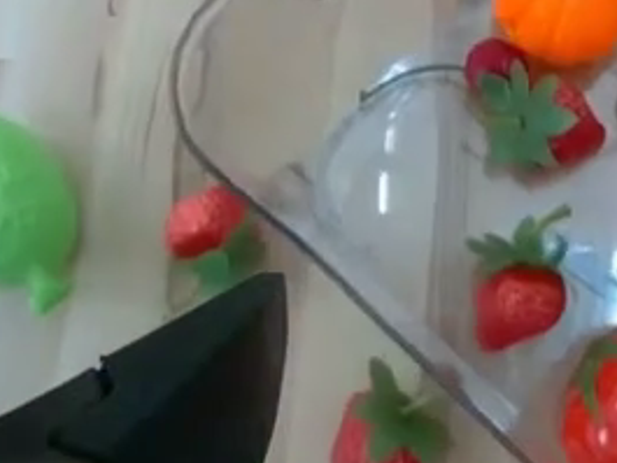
Which has the larger distance to the camera, the spot at (592, 194) or the spot at (136, 89)? Tell me briefly.
the spot at (136, 89)
What's the range from the camera to the spot at (122, 210), in cm? Tell me briefly.
Looks like 30.1 cm.
From the camera's viewpoint, is the spot at (511, 452) closer in than the spot at (47, 126)? Reply YES or NO.
YES
From the camera, how far is the spot at (355, 308), in cm? Tell me briefly.
27.8 cm.
How far into the scene is the spot at (208, 296), counting from the camera, in cm? Tell me briefly.
Roughly 29.0 cm.
How far from the spot at (511, 452) is the spot at (122, 210), in cm? Tell me briefly.
16.9 cm
The spot at (136, 89) from the spot at (355, 308), distance, in cm? Tell me briefly.
Estimated: 12.4 cm.
dist the spot at (208, 296) to the spot at (592, 194), in cm? Answer in a sentence.
It's about 14.8 cm.
